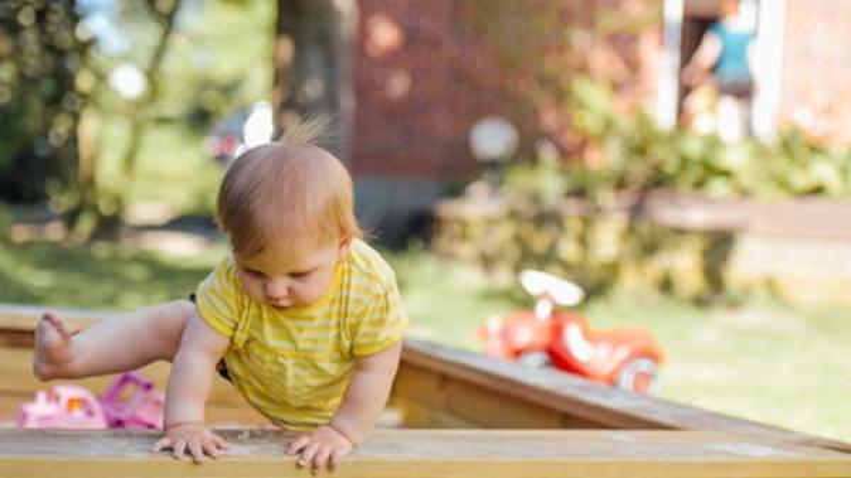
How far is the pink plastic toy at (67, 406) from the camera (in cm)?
351.6
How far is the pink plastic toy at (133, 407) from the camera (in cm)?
351.6
